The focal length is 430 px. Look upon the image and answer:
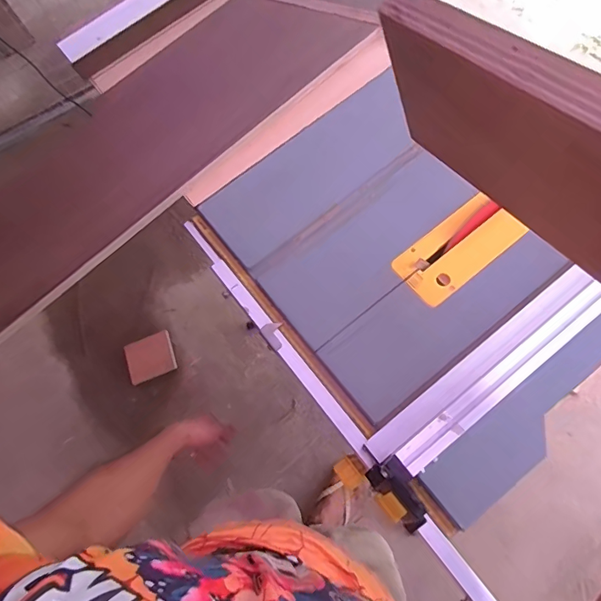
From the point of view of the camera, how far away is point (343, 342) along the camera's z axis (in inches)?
24.47

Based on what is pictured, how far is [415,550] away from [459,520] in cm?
87.5

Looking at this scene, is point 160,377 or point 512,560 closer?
point 512,560

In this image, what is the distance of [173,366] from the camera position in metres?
1.562

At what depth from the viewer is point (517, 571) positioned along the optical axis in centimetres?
122.0

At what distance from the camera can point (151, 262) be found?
169.2 centimetres

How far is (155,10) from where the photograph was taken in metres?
0.858

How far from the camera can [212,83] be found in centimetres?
77.8

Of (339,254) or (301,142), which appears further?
(301,142)

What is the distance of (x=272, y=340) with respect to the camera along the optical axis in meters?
0.647

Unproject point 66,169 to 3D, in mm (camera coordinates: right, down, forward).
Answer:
(-395, -221, 731)

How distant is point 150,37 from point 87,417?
1.300 m

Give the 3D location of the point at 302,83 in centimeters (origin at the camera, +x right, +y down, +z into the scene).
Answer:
(0.3, -38.8, 77.5)

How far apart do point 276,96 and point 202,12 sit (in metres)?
0.318

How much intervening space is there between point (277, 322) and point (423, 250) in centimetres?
24.7

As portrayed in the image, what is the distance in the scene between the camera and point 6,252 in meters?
0.717

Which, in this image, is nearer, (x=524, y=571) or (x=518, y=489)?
(x=524, y=571)

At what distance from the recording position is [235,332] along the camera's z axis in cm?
163.2

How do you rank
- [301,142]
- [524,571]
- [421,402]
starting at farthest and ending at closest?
[524,571] → [301,142] → [421,402]

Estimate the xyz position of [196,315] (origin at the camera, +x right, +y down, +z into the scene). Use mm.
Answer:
(-405, 57, 1685)

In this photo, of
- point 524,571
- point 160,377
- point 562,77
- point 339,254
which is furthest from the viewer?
point 160,377

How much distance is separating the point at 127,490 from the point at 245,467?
97.1cm

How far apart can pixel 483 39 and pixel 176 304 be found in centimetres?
157.1
